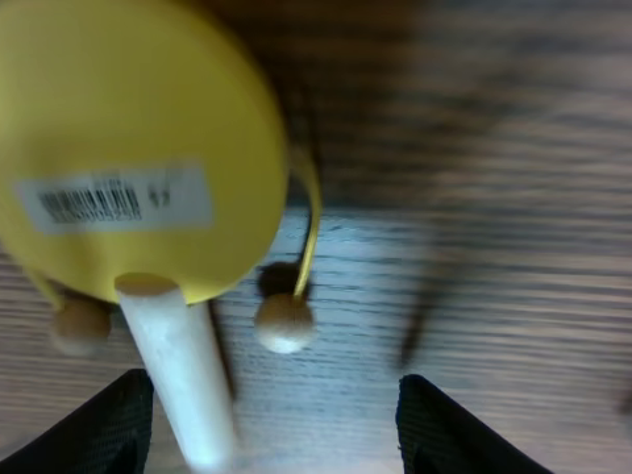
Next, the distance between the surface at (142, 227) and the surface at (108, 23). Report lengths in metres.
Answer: Just about 0.027 metres.
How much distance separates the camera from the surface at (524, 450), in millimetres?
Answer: 125 millimetres or so.
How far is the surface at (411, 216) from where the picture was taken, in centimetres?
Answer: 7.6 centimetres.
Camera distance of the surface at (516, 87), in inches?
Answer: Approximately 2.5 inches.
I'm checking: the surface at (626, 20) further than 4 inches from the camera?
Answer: No.
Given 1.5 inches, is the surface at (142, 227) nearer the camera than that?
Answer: No.
